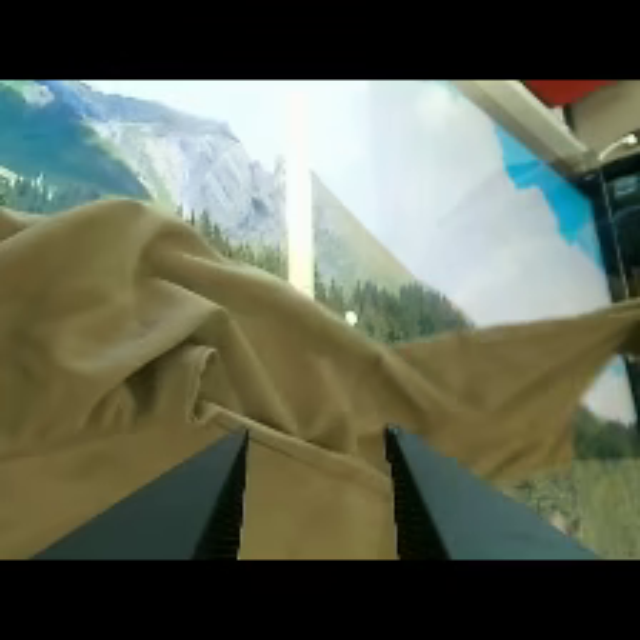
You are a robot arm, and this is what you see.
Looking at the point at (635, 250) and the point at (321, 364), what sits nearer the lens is the point at (321, 364).
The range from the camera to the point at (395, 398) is 54.9 cm.
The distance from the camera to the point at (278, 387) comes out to 47.7 cm.
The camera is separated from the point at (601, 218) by 122.2 cm.
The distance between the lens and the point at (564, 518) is 77.2 cm.
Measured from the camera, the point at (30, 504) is 34.9 cm away.
